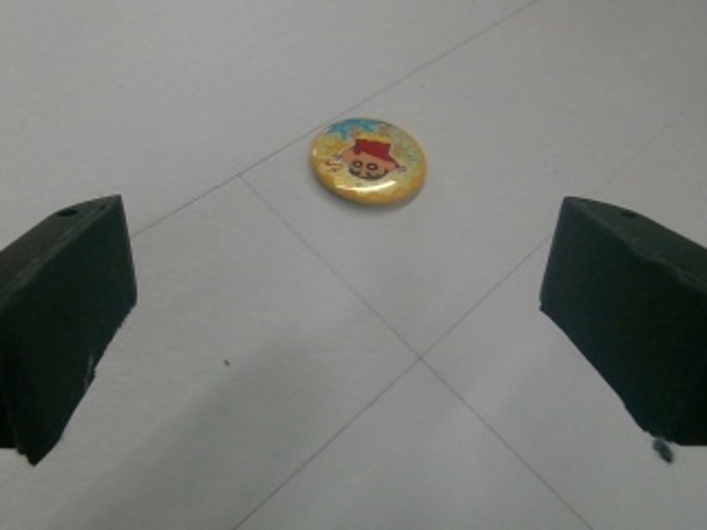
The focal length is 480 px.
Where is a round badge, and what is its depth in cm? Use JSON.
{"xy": [367, 157], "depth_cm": 17.9}
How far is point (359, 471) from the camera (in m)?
0.13
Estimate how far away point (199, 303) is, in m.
0.15
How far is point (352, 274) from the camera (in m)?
0.16
